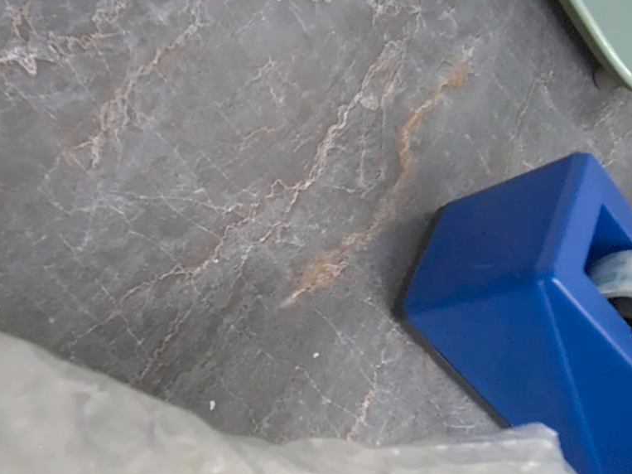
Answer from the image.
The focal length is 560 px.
Operator: Estimate the true distance between the spot at (326, 94) and the spot at (466, 170). (in mm) A rough figure will do.
Robot: 85 mm.
Operator: depth of the spot at (326, 94)
(in mm) A rough figure will do.
Robot: 242 mm.
Operator: Compute the depth of the spot at (615, 373) in camera coordinates. (in mm) A rough figure will do.
Robot: 208 mm.
Operator: How far back from the lens is the spot at (249, 82)? (in mm) A rough figure will do.
Robot: 218 mm.
Operator: Please verify whether the lens is less than 100 mm from the spot at (302, 239).
Robot: No.
Operator: Which is nearer to the camera, would you say: the spot at (255, 372) or the spot at (284, 189)?
Robot: The spot at (255, 372).
